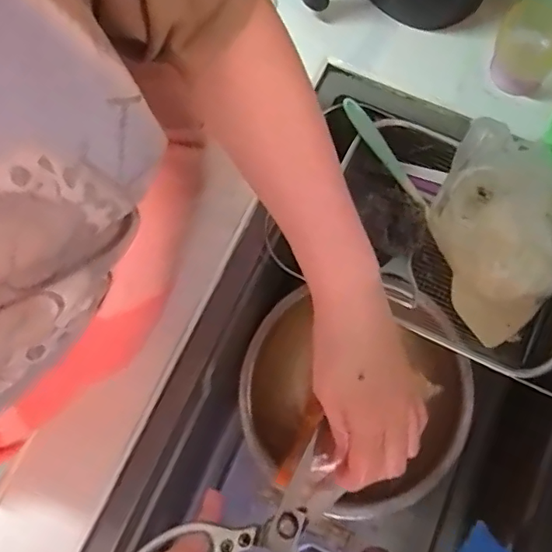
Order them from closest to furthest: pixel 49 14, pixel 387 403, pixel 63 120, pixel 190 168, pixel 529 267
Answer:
pixel 49 14 → pixel 63 120 → pixel 387 403 → pixel 190 168 → pixel 529 267

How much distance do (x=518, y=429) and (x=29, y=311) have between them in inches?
25.15

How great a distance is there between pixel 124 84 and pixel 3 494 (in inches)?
16.58

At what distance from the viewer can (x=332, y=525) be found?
0.710 meters

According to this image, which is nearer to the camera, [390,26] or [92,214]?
[92,214]

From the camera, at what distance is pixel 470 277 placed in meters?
0.564

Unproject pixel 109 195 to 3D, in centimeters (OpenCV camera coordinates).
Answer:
(-8.9, -4.6, 30.7)

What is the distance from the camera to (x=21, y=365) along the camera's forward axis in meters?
0.352

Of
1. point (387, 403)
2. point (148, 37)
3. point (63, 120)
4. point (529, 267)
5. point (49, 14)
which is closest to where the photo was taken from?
point (49, 14)

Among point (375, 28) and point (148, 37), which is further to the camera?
point (375, 28)

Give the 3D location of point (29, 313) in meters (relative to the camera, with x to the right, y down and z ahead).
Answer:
(-0.121, 0.017, 0.293)

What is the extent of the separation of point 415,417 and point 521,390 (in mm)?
397

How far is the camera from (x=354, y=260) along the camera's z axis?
0.368 metres

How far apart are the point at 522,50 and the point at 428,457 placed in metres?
0.475

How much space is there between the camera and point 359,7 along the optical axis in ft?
1.930

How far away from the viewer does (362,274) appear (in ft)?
1.212

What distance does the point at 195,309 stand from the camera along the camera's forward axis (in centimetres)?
56.0

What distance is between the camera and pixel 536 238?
50.5 centimetres

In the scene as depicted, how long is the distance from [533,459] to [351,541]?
0.257 metres

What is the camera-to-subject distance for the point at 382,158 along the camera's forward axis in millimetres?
571

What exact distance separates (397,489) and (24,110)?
0.547 m

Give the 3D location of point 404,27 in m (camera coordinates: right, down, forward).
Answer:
(0.149, -0.290, 0.579)
